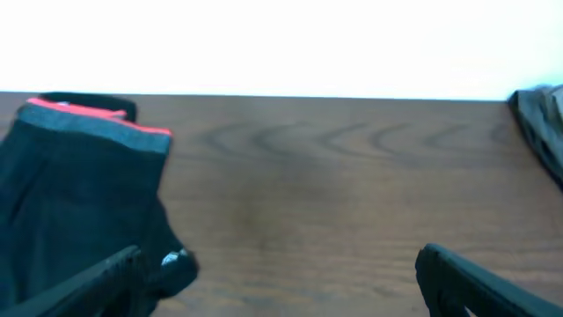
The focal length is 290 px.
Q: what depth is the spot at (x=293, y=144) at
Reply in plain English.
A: Around 489 millimetres.
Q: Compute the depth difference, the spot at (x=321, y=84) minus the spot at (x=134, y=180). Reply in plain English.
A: Around 117 millimetres deeper.
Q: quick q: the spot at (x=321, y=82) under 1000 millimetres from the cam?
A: Yes
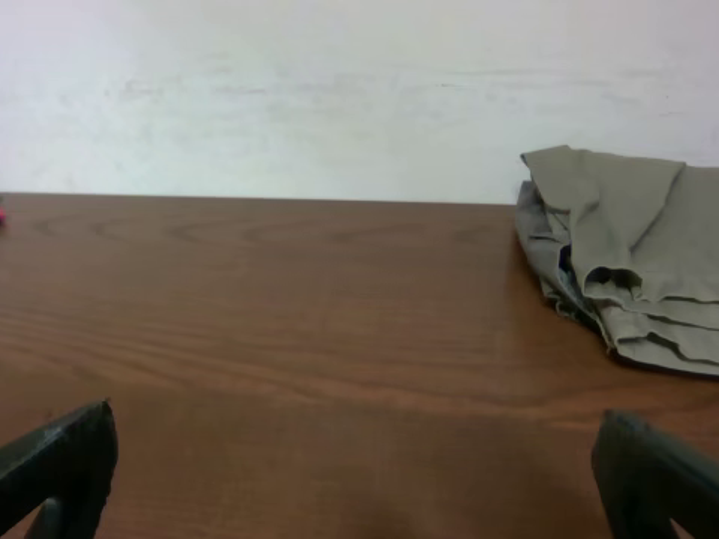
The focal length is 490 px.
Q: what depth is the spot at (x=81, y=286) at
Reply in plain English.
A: Around 481 millimetres.
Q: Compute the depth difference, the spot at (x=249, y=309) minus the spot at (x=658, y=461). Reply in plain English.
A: Around 362 millimetres deeper.
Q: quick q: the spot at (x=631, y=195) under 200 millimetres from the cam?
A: No
